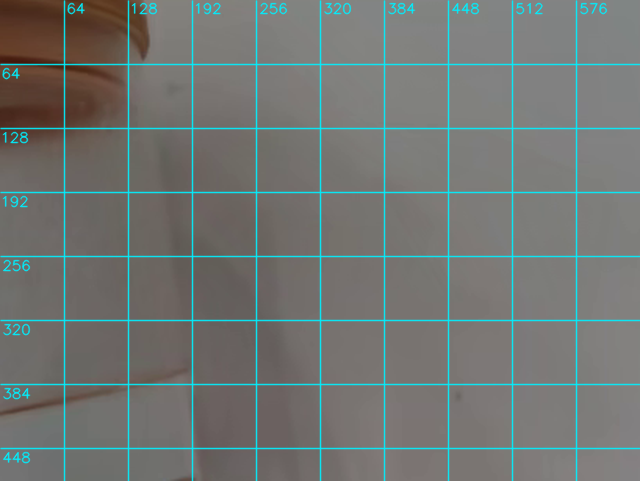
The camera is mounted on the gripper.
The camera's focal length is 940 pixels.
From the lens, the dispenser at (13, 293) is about 11.3 inches away.
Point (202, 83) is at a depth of 16.3 inches.
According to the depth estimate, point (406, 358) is 15.0 inches from the camera.
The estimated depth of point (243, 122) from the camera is 16.0 inches.
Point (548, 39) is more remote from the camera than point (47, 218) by 2.3 inches.
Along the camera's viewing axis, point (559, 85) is 14.0 inches out.
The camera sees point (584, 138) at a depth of 13.9 inches.
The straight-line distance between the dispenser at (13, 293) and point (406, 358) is 6.3 inches.
